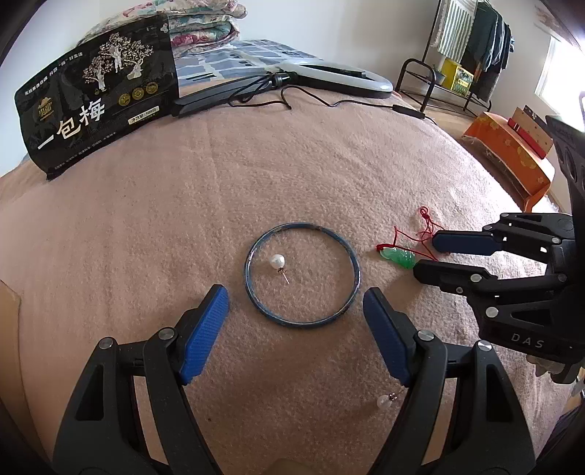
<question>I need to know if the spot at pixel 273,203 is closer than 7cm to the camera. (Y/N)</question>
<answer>N</answer>
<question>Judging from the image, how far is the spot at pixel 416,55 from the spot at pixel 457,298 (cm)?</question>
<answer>236.6</answer>
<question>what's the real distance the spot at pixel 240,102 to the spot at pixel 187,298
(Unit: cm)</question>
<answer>27.6</answer>
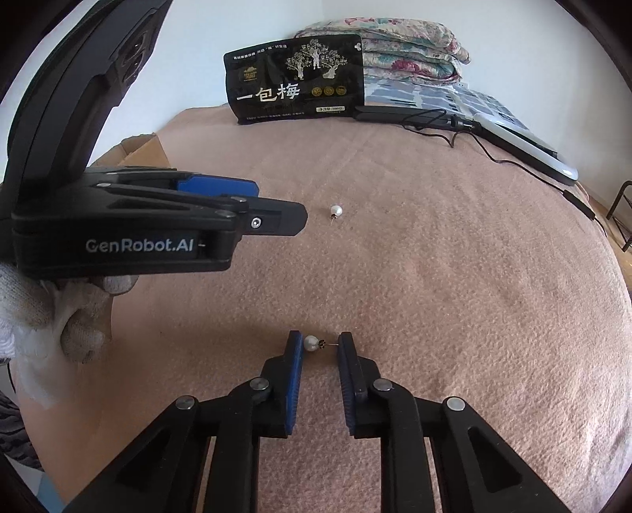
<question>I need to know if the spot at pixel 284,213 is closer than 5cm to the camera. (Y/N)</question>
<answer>N</answer>
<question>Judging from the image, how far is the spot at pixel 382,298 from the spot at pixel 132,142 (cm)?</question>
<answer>43.0</answer>
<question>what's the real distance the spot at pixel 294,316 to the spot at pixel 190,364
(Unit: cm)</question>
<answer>6.9</answer>
